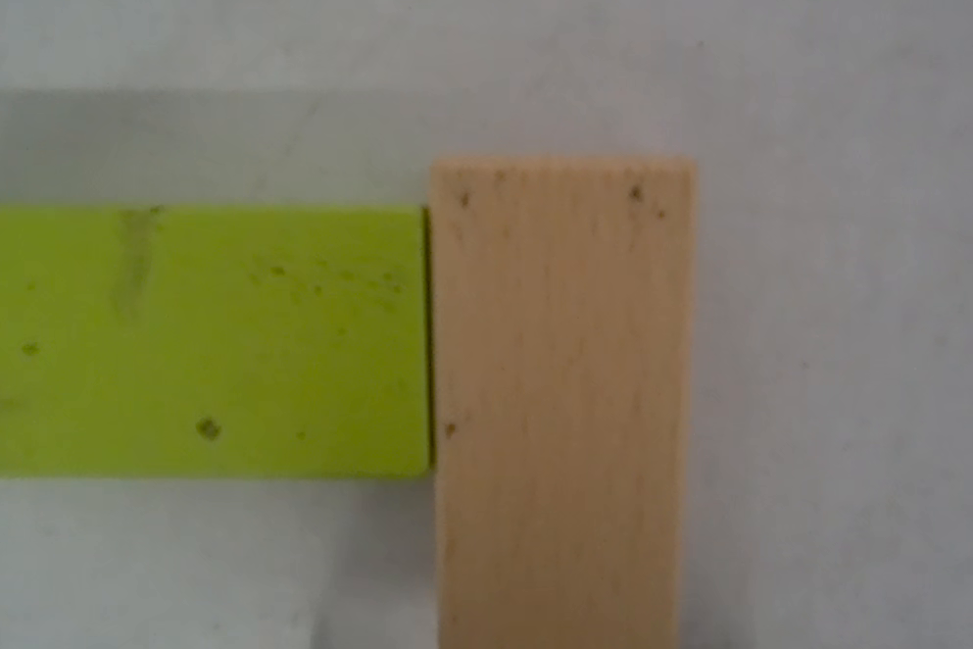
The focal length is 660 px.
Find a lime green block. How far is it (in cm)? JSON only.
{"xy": [102, 339], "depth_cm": 7.2}
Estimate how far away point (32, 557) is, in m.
0.093
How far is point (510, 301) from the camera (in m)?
0.073
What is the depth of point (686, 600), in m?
0.095
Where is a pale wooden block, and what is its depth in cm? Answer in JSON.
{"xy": [559, 237], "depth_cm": 7.1}
